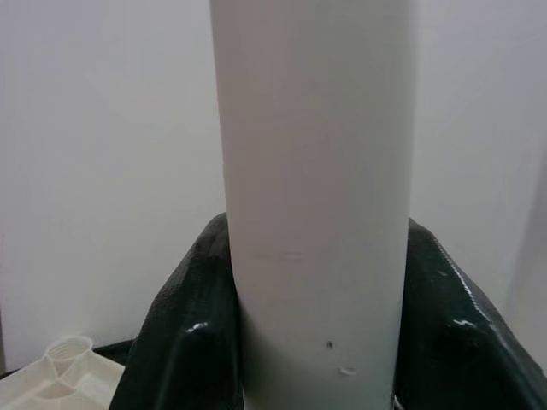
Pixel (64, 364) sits 50 centimetres from the camera.
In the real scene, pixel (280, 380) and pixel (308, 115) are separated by 5 centimetres, point to point.
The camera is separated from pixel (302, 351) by 6 centimetres.
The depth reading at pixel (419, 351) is 6 centimetres.
